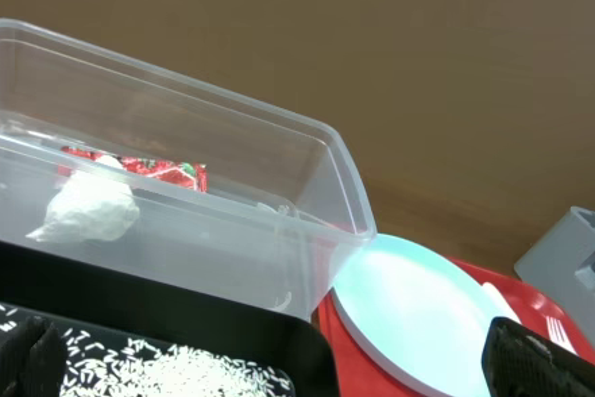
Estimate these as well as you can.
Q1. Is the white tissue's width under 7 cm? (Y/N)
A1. Y

